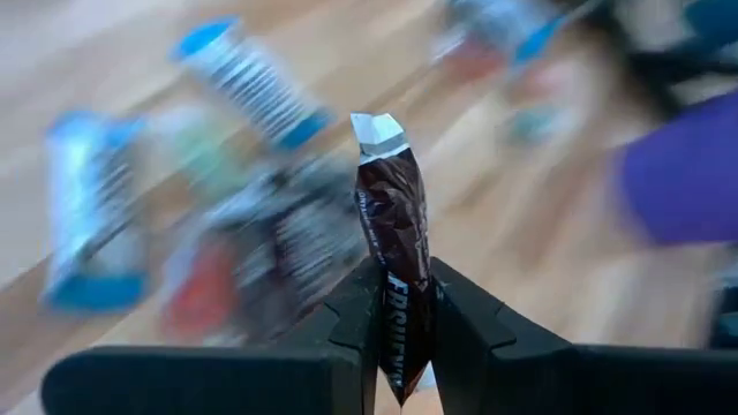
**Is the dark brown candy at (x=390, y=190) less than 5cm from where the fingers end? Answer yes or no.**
Yes.

